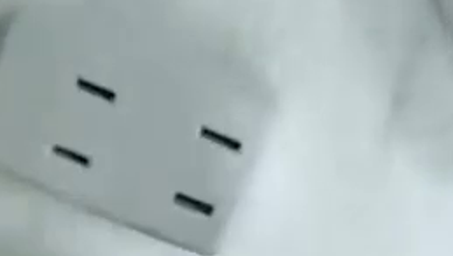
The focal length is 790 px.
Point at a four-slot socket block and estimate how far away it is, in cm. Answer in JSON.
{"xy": [119, 135], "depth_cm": 15.9}
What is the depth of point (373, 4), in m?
0.150
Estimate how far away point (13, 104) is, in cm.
15.9
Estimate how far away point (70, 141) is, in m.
0.160
